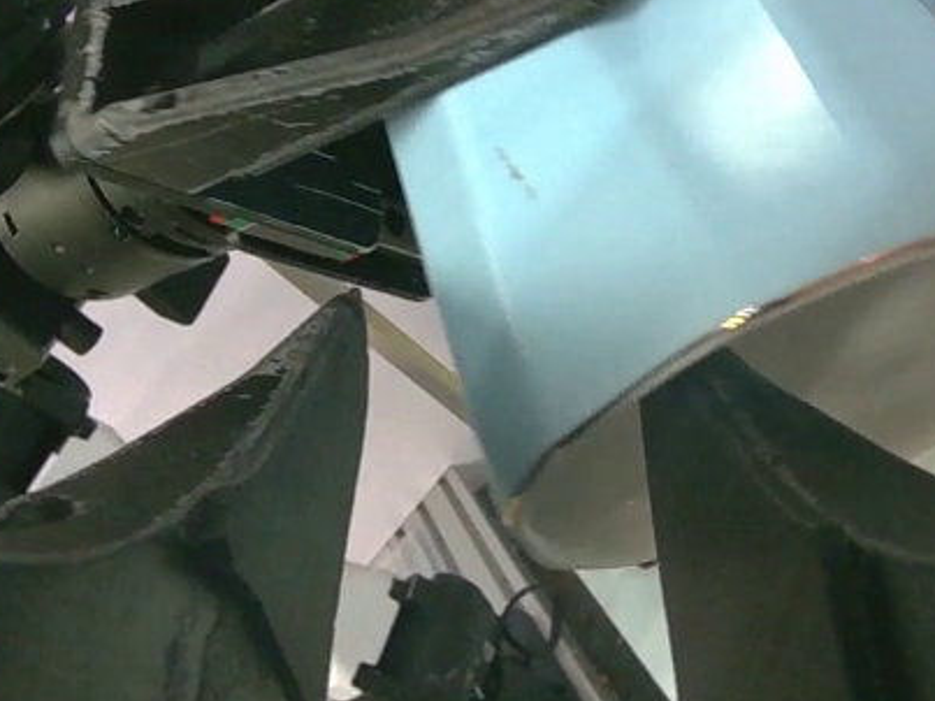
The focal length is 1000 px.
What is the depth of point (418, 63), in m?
0.124
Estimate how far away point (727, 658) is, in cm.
9.2
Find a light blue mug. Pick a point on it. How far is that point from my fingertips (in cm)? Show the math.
Where the fingertips would meet: pixel (501, 318), depth ≈ 14.9 cm
Light blue mug: pixel (752, 175), depth ≈ 10.2 cm
Forward = object depth - fingertip depth = 10.2 - 14.9 = -4.7 cm
Right of the fingertips ≈ 2.6 cm
Down from the fingertips ≈ -2.0 cm
Total distance = sqrt(forward^2 + right^2 + down^2) = sqrt((-4.7)^2 + 2.6^2 + (-2.0)^2) = 5.7 cm
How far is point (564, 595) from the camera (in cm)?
68.8
